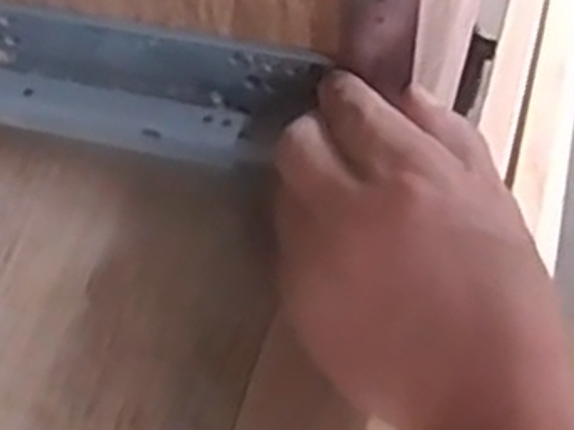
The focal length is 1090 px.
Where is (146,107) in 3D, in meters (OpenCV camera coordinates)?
(-0.057, -0.044, 0.444)

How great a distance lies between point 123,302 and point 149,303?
0.035ft

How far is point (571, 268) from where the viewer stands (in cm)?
164.2

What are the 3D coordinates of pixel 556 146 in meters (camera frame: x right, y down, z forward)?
(0.159, -0.041, 0.664)

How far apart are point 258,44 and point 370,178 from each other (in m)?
0.10

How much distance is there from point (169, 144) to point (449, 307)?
0.453 feet

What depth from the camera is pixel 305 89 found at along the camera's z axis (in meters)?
0.45

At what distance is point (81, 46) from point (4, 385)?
149mm

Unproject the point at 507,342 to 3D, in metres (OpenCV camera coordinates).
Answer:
(0.074, 0.043, 0.375)

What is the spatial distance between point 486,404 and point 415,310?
0.04 metres

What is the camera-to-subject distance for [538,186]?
65.0 cm

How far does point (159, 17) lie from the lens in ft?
1.46

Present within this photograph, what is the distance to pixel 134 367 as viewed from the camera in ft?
1.37

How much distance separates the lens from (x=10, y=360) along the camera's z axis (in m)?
0.42

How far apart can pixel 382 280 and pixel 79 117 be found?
6.02 inches

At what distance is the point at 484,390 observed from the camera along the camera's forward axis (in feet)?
1.25

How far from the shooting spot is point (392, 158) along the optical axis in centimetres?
37.4

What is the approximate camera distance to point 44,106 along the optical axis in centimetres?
45.4
